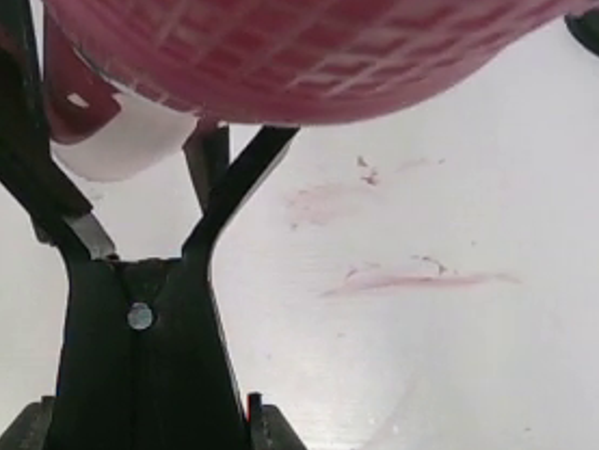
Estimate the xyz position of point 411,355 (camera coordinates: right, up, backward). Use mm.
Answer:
(61, -72, -471)

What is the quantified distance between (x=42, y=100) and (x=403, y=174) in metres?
0.40

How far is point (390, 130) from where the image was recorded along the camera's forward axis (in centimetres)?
57.6

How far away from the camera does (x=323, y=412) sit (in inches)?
17.63

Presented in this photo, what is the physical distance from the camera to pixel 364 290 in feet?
1.63

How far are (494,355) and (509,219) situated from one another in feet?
0.32

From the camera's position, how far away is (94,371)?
0.13m

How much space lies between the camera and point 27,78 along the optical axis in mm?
170

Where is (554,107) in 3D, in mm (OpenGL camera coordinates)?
(165, 76, -592)

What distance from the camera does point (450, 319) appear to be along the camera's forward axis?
486 mm

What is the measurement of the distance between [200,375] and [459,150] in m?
0.46

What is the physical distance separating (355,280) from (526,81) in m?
0.20

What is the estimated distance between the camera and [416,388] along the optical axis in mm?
458

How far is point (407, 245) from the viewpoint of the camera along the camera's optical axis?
518 mm

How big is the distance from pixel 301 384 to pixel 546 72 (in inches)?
11.56

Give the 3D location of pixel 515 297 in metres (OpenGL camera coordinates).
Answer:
(0.121, -0.042, -0.497)

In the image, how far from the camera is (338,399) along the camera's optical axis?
1.486 ft
